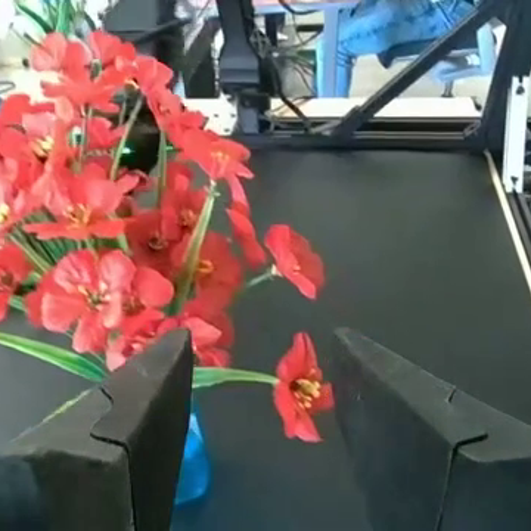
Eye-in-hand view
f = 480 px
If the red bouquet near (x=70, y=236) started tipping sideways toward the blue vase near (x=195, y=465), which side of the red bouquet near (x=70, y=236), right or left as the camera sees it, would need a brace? right
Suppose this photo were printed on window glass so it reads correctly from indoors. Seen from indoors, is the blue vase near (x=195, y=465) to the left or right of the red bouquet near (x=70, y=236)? right
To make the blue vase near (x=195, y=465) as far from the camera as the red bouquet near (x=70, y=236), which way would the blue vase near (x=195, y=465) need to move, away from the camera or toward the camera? toward the camera
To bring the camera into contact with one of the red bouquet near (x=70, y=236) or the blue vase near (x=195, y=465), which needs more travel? the blue vase
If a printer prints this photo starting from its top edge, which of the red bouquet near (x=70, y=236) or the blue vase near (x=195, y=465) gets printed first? the red bouquet
